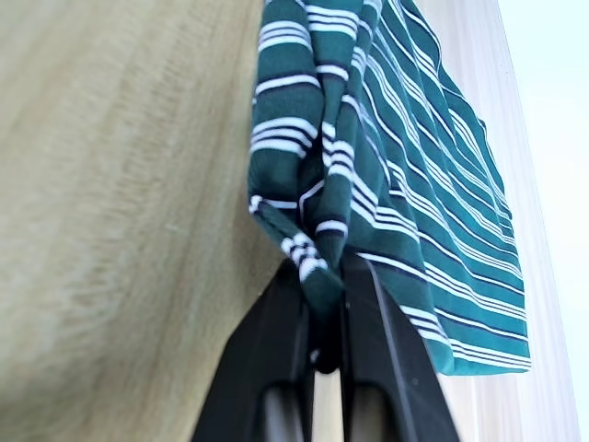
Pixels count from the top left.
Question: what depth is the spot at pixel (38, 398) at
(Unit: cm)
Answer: About 6.6 centimeters

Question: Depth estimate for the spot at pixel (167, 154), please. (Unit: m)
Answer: About 0.094 meters

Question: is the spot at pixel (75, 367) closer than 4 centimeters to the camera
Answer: No

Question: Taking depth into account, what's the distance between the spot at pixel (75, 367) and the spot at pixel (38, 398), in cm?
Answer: About 0.9 centimeters

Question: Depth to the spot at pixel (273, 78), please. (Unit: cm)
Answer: About 9.9 centimeters

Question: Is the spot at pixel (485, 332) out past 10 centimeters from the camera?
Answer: Yes

